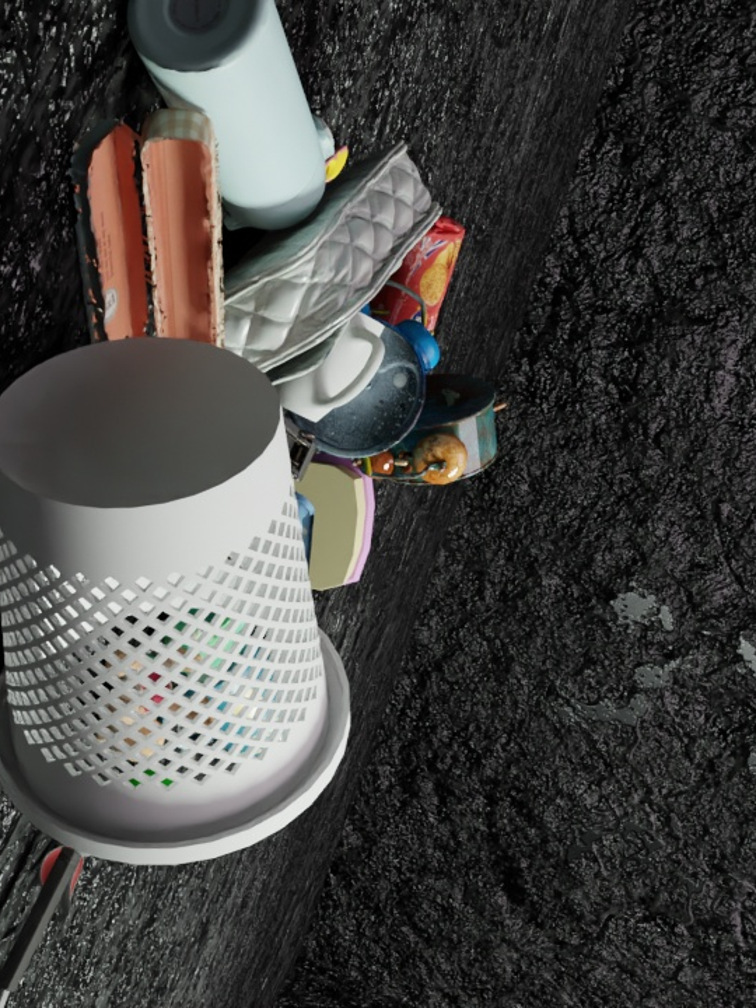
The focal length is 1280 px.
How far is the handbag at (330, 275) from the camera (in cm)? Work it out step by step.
Opposite edges: (416, 167), (232, 352)
Real span: about 16.4 cm
Apparent span = sqrt((416 - 232)^2 + (352 - 167)^2) = 261 px
Distance = focal length * real span / apparent span = 1280 * 16.4 / 261 = 80.4 cm
